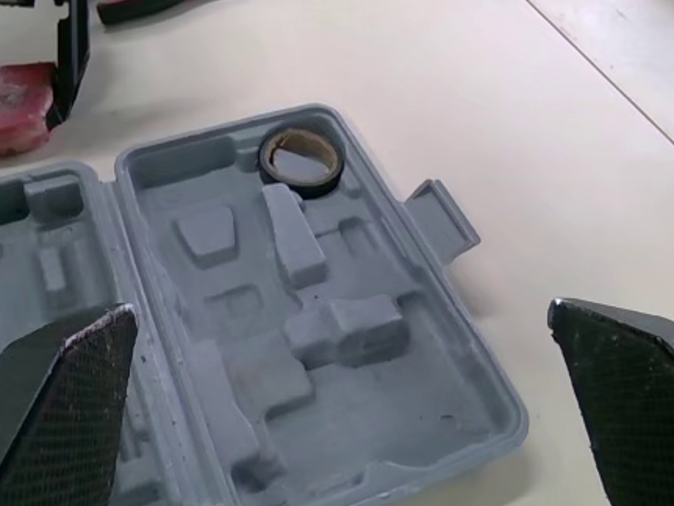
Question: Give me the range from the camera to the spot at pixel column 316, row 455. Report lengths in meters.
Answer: Roughly 0.233 meters

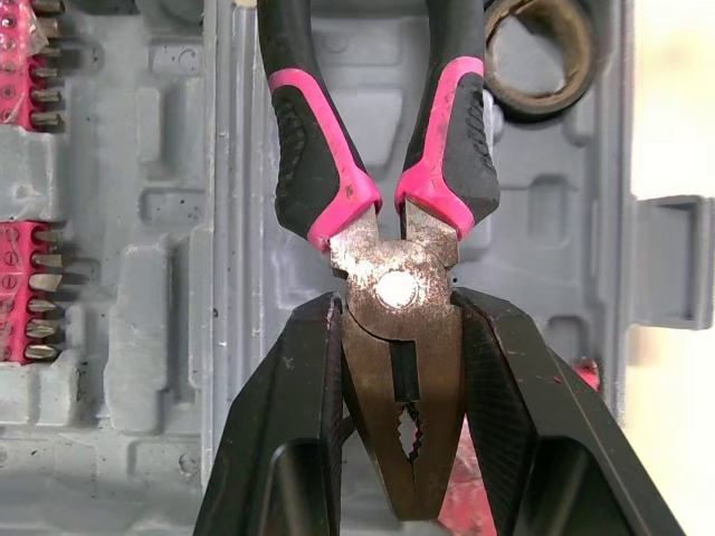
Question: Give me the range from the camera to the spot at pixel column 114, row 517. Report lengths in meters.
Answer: Roughly 0.145 meters

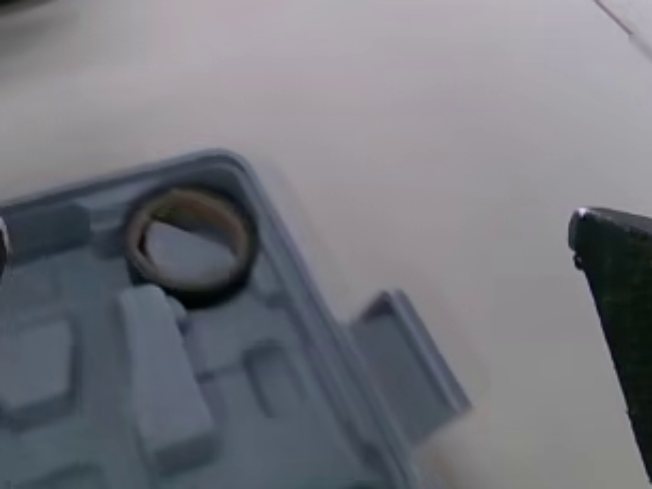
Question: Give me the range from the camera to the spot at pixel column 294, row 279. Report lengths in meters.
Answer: Roughly 0.262 meters

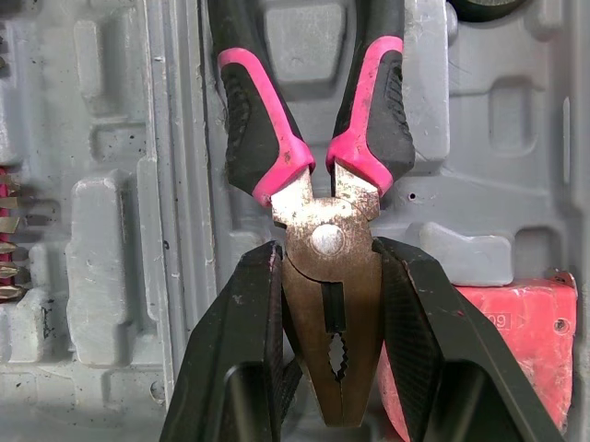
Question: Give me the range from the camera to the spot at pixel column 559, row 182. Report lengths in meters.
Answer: Roughly 0.111 meters

